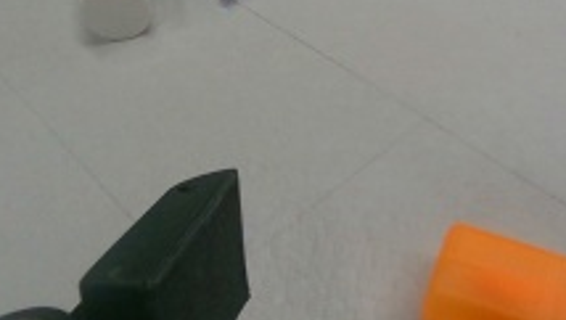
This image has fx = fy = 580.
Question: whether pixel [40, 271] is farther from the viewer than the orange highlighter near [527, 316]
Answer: yes

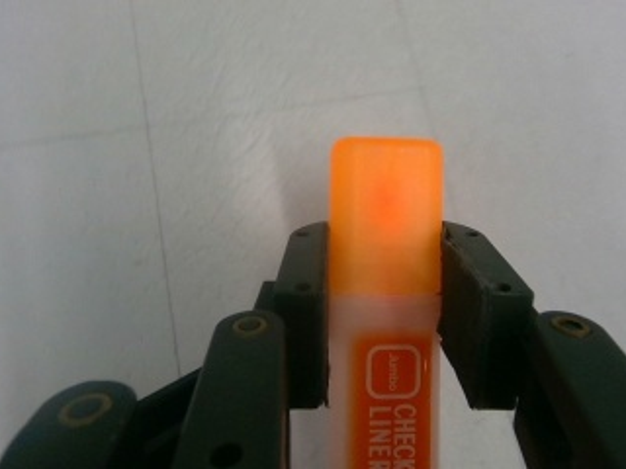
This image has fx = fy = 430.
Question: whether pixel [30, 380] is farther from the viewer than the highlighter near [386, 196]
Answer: yes

